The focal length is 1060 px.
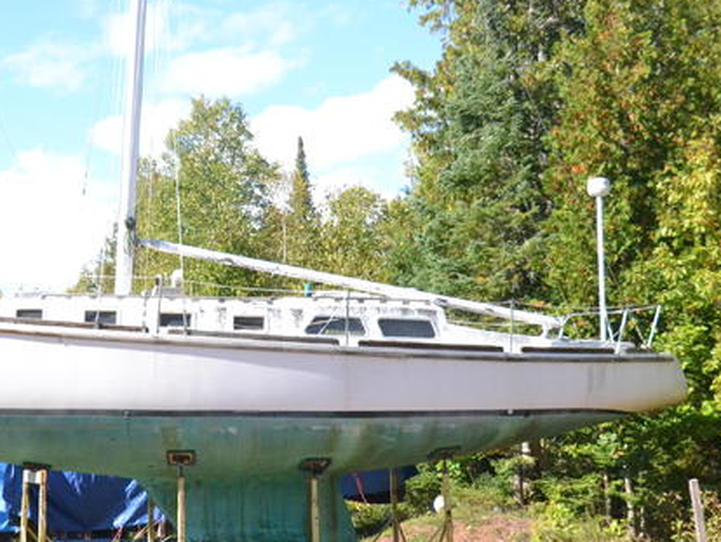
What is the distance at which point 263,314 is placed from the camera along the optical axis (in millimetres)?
10732

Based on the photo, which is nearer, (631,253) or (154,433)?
(154,433)

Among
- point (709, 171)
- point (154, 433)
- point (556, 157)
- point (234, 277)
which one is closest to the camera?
point (154, 433)

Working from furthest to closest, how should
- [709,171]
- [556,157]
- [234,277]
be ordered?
[234,277] > [556,157] > [709,171]

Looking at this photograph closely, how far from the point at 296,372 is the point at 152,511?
138 inches

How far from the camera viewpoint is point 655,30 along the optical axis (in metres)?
17.8

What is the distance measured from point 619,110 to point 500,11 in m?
3.60

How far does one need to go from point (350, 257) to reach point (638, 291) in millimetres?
15117

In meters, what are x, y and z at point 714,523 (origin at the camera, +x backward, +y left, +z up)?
(-12.00, -3.84, -2.73)

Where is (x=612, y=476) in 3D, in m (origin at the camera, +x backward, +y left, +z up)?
(-14.65, -3.36, -2.74)

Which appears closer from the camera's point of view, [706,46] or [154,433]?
[154,433]

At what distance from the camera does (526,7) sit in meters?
19.4

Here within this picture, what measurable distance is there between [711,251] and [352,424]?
18.6 feet

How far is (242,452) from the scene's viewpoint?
9954mm

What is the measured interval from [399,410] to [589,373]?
2.22 meters

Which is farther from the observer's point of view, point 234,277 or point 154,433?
point 234,277

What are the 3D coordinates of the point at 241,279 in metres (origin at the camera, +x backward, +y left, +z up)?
(-24.19, 2.75, -0.20)

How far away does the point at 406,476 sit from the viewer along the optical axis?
60.6 feet

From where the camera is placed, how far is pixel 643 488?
13.8 metres

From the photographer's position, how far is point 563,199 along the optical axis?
15.3m

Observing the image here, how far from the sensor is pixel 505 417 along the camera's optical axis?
424 inches

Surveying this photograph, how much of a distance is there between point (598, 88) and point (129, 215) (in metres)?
7.77

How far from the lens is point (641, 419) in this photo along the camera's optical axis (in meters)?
13.0
